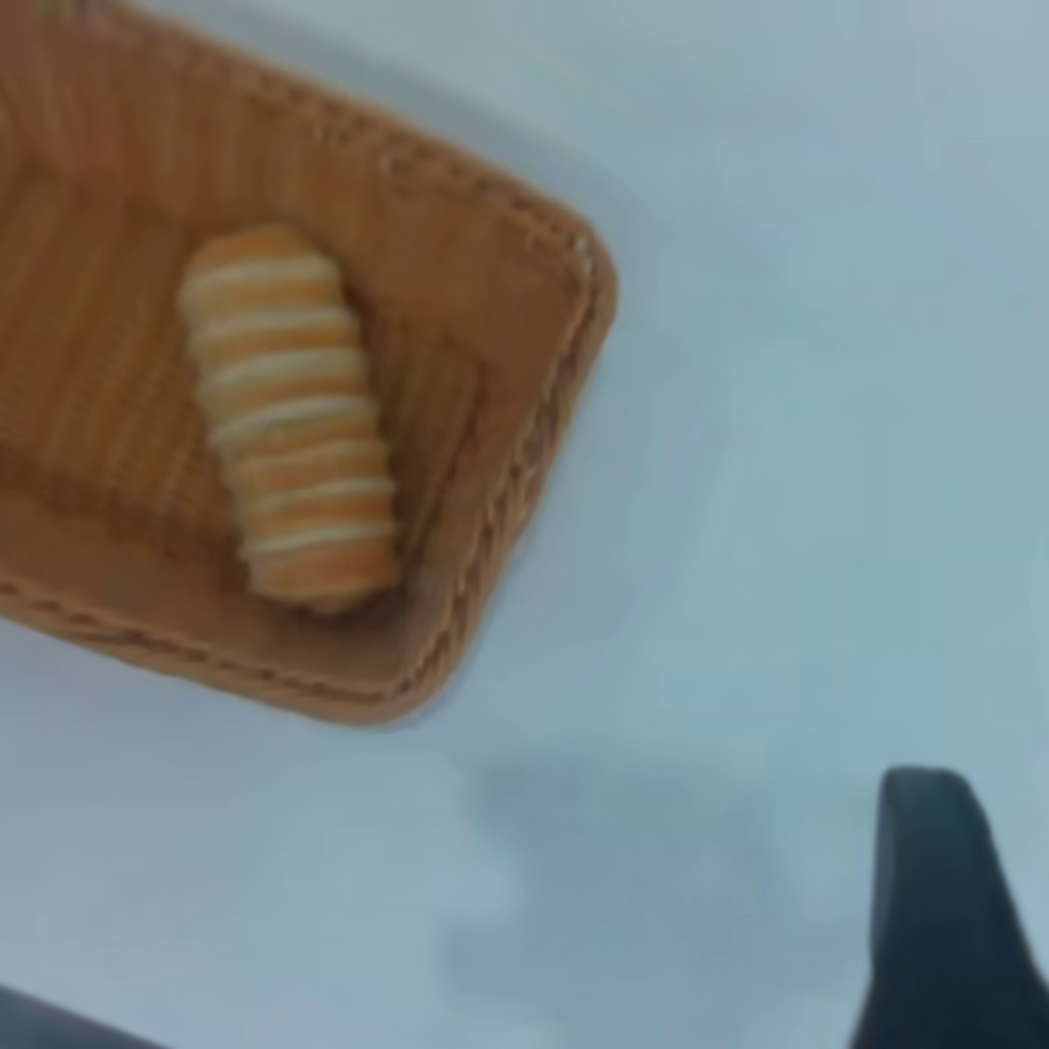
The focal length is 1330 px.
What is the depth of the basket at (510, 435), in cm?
47.0
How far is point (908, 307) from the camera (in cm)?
60.0
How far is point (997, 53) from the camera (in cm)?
62.9
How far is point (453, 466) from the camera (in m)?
0.547
